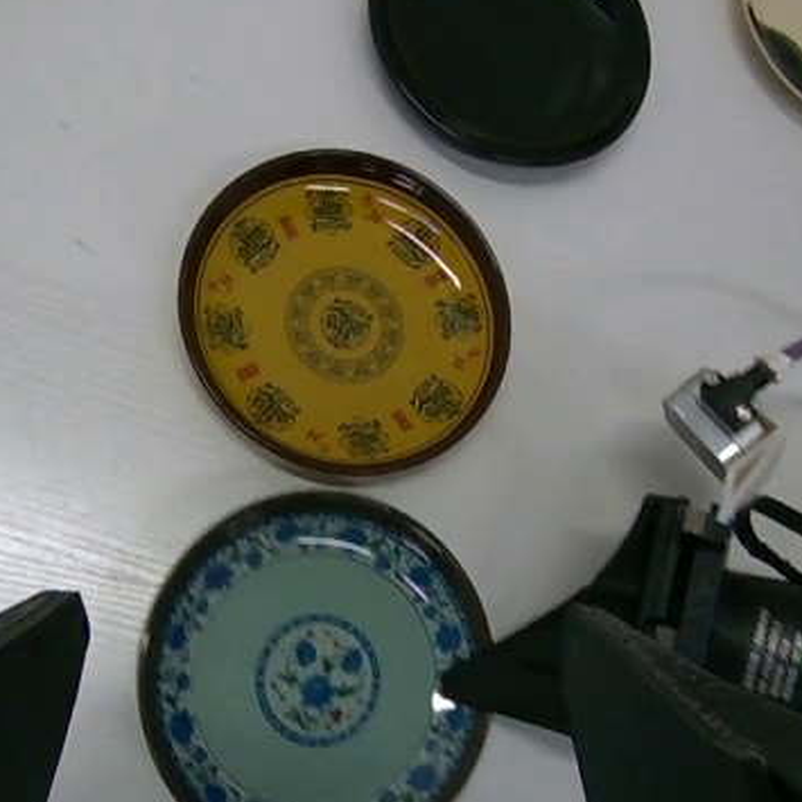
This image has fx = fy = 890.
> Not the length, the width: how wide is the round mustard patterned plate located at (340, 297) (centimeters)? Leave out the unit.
14.8
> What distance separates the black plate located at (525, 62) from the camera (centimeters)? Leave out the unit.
44.5
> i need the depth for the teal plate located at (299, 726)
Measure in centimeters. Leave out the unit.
36.9
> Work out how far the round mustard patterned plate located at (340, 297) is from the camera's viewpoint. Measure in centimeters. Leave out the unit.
40.3
